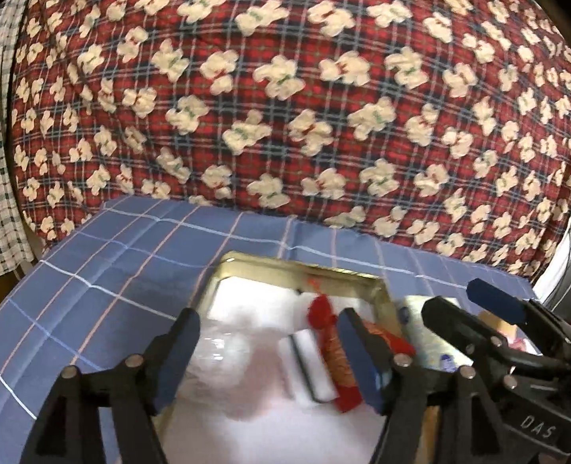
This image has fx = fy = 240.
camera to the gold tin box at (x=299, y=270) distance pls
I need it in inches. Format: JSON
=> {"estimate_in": 11}
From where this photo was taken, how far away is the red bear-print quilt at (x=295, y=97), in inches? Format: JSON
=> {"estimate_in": 13}
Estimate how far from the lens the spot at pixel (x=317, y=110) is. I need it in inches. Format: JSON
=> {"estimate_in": 13}
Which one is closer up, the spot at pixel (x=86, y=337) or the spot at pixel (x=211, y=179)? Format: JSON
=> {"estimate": "spot at pixel (x=86, y=337)"}
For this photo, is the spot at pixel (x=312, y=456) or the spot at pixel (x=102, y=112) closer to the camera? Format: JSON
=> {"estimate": "spot at pixel (x=312, y=456)"}
